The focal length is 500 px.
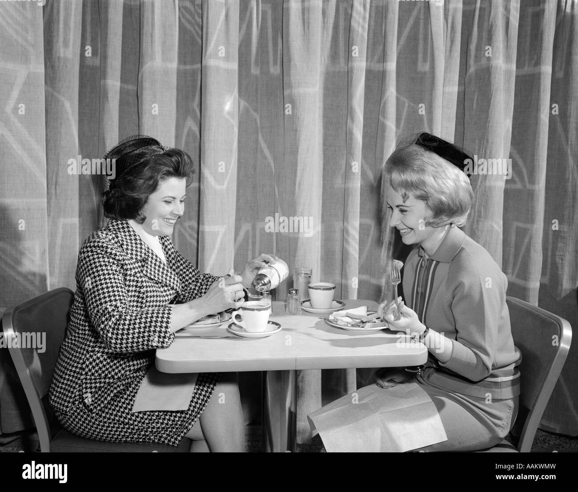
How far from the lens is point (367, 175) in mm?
2006

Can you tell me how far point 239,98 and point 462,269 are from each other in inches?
43.5

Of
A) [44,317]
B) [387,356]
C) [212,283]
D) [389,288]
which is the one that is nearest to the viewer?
[387,356]

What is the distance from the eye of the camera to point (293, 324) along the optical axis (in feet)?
4.65

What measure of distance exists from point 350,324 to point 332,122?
93cm

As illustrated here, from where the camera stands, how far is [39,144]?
178 cm

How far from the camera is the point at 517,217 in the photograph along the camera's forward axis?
2.05 m

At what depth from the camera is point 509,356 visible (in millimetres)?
1330

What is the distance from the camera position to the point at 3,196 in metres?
1.77

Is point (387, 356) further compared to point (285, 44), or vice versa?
point (285, 44)

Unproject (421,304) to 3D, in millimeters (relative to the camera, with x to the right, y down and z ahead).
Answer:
(393, 172, 1492)

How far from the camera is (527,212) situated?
2.02 meters

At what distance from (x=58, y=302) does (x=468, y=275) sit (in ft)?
3.84

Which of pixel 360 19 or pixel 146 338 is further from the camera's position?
pixel 360 19

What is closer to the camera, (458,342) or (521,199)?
(458,342)

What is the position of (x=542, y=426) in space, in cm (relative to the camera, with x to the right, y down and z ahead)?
(106, 76, 210)

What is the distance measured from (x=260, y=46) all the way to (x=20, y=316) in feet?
4.22

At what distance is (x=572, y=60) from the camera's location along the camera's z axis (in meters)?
1.96

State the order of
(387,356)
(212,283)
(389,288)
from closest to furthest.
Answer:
(387,356)
(212,283)
(389,288)

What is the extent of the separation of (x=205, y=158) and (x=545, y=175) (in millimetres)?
1362

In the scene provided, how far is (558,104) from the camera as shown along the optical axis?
2.03 m

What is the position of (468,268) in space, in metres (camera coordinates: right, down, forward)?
(0.47, 0.06, 1.31)

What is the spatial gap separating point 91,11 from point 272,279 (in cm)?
121
